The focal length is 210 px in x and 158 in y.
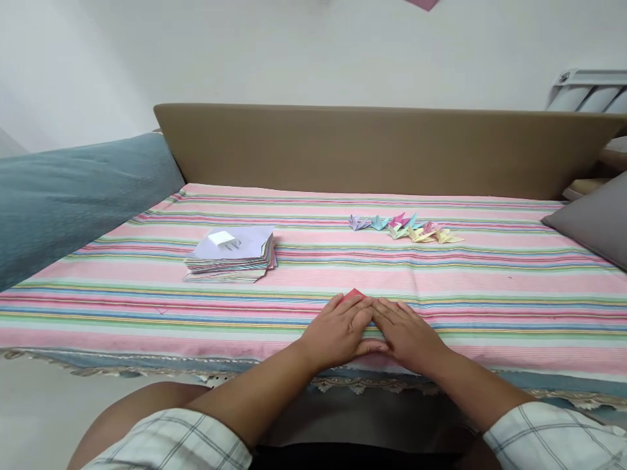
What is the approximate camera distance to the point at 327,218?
64.9 cm

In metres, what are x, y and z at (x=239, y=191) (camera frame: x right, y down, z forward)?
(-0.264, -0.214, 0.815)

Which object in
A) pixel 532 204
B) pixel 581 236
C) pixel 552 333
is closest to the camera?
pixel 552 333

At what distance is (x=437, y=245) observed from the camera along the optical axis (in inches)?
19.41

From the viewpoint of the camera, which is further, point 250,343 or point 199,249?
point 199,249

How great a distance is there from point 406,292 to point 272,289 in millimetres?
258

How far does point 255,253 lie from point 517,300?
0.501 m

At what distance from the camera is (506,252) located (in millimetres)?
449

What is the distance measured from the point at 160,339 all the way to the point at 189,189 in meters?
0.726

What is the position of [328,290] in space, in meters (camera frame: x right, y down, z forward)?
(0.031, 0.140, 0.394)

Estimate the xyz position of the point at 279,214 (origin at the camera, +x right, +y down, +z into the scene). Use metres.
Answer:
(-0.103, -0.089, 0.690)

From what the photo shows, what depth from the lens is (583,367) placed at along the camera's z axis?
258 millimetres

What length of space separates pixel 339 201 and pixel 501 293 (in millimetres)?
549

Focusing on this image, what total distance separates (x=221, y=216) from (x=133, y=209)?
0.254 meters

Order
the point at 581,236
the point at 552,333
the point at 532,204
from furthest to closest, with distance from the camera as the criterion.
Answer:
the point at 532,204 → the point at 581,236 → the point at 552,333

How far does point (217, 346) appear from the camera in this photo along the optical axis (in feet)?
1.163

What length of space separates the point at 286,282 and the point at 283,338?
12.6 cm

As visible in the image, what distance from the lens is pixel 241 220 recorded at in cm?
67.0

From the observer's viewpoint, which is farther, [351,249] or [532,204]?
[532,204]

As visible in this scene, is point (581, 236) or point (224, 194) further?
point (224, 194)

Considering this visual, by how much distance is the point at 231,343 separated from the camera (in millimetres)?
349

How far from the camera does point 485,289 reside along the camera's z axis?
36.3 centimetres

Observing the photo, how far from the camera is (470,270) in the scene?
40.1 cm
